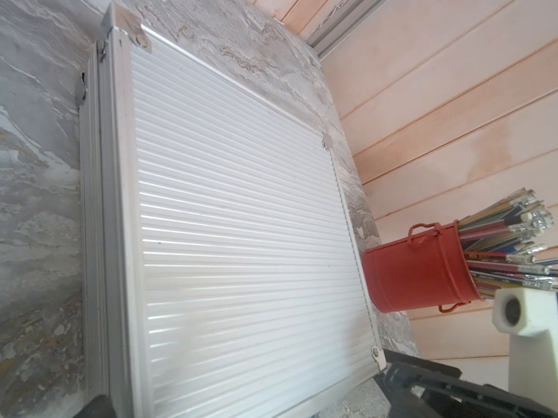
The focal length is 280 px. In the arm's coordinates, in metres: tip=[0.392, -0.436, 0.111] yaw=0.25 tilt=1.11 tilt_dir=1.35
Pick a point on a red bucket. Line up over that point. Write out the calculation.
Red bucket: at (416, 269)
Going straight down, the gripper lands at: (204, 403)
Gap right in the image ~ 0.288 m
Gap up in the image ~ 0.130 m
Image right, in the arm's axes = (cos(yaw), sin(yaw)) = (cos(0.25), sin(0.25)) = (0.969, 0.247)
Image up, in the arm's axes = (-sin(yaw), cos(yaw)) = (-0.247, 0.969)
Move = gap right * image right + gap up * image up = 0.288 * (0.969, 0.247) + 0.130 * (-0.247, 0.969) = (0.247, 0.197) m
Target = tip + move = (0.392, -0.436) + (0.247, 0.197) = (0.639, -0.239) m
Distance to move = sqrt(0.247**2 + 0.197**2) = 0.316 m
Lined up before moving (within 0.02 m)? 0.316 >= 0.02, so no
